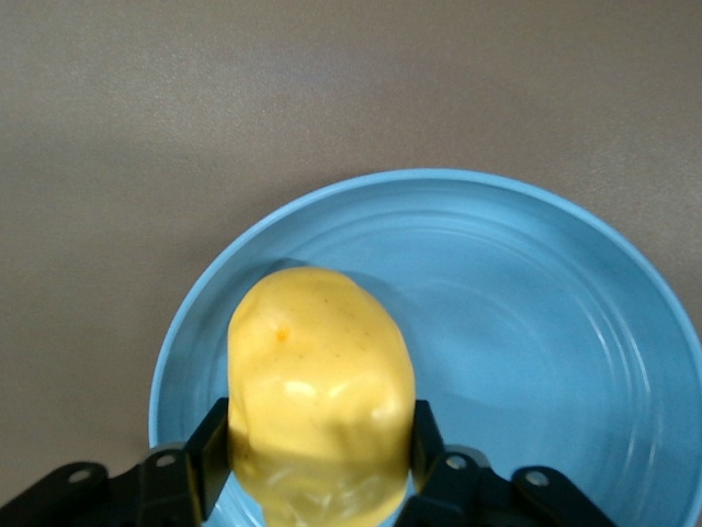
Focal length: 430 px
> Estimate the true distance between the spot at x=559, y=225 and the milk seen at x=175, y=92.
I can't see the milk here.
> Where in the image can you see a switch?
I don't see the switch anywhere in the frame.
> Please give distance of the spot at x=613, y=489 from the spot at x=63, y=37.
271 mm.
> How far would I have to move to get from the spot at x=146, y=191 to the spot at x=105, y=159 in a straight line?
20 mm.
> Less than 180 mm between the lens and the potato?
Yes.
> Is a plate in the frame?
Yes.
